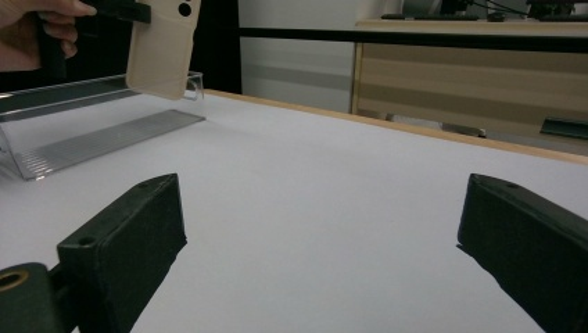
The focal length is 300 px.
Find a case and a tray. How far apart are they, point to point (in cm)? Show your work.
Case: at (162, 46), depth ≈ 41.8 cm
Tray: at (85, 132), depth ≈ 35.2 cm
Difference across the image ≈ 14.2 cm
Depth difference = 41.8 − 35.2 = 6.6 cm
Total distance = √(difference across the image² + depth difference²) = √(14.2² + 6.6²) = 15.7 cm
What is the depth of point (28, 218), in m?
0.257
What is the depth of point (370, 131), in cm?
44.6
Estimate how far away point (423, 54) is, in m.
1.314
